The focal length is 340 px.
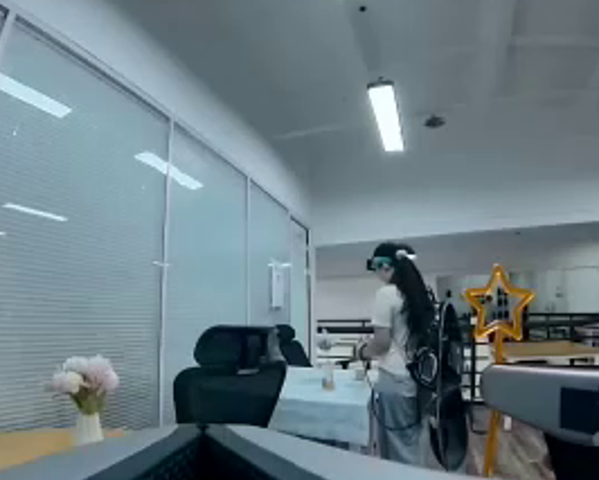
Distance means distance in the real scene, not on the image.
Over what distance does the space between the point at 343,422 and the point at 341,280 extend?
13.250ft

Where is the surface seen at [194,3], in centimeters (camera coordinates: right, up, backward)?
(-72.7, 188.0, -229.5)

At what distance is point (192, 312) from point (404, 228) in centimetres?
341.6

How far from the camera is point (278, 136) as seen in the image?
3638 millimetres

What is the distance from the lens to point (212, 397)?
1.14 metres

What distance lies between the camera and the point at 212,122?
2.48m

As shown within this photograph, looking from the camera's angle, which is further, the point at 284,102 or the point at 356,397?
the point at 284,102

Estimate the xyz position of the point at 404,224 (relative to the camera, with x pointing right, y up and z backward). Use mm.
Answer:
(1410, 214, -4662)

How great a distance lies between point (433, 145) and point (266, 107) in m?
2.54

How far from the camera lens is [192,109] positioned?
2230mm

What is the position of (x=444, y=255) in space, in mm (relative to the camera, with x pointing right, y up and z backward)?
(2374, -241, -5585)

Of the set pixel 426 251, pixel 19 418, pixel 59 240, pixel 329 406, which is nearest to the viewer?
pixel 19 418

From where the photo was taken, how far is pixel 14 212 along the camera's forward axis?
3.131 ft

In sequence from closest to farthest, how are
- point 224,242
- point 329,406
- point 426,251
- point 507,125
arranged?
point 329,406 < point 224,242 < point 507,125 < point 426,251

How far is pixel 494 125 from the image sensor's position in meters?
4.51

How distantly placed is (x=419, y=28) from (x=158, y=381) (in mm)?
3635

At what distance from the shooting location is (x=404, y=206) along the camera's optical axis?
4707mm

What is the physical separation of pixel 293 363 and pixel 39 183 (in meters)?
2.82

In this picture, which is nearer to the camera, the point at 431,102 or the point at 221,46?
the point at 221,46

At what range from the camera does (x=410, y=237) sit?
15.215 ft

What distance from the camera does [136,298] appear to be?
153.8cm

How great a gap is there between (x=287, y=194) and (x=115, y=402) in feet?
9.99
